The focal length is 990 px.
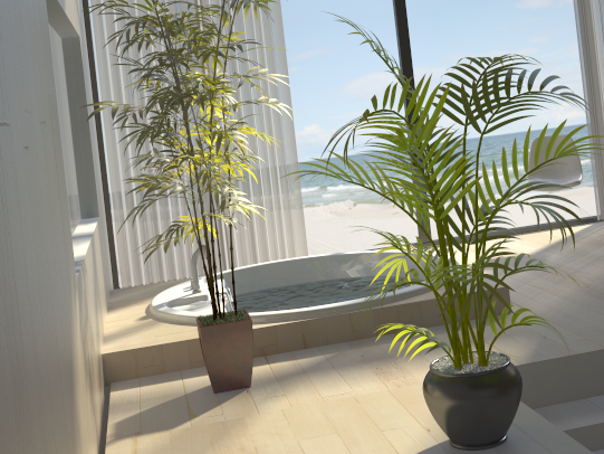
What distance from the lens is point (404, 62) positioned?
6629mm

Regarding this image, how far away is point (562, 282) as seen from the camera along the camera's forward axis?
202 inches

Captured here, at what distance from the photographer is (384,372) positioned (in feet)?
12.8

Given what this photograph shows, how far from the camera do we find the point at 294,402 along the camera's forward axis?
371 centimetres

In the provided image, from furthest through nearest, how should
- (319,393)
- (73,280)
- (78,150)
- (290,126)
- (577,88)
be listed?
1. (577,88)
2. (290,126)
3. (78,150)
4. (319,393)
5. (73,280)

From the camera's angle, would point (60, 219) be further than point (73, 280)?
No

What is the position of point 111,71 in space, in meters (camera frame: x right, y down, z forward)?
(-1.20, -0.98, 6.25)

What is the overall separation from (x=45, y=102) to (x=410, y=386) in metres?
1.71

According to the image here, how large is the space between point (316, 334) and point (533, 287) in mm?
1293

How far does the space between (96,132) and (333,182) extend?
35.8 ft

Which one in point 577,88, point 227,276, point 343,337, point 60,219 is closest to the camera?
point 60,219

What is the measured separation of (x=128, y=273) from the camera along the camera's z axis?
6.34 meters

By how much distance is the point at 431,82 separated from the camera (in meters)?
16.9

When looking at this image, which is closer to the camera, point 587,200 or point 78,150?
point 78,150

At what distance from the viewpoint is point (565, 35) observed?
54.6 feet

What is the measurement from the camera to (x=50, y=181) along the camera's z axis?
270 cm

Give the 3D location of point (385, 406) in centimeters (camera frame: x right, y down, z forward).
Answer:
(29, 61, 351)

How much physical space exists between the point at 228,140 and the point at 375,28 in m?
13.6

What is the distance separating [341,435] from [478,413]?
1.80ft

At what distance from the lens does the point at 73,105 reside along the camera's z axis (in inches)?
194

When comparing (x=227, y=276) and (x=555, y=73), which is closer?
(x=227, y=276)

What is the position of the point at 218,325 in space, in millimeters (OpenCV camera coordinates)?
(-314, 370, 3900)

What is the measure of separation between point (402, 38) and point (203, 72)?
138cm
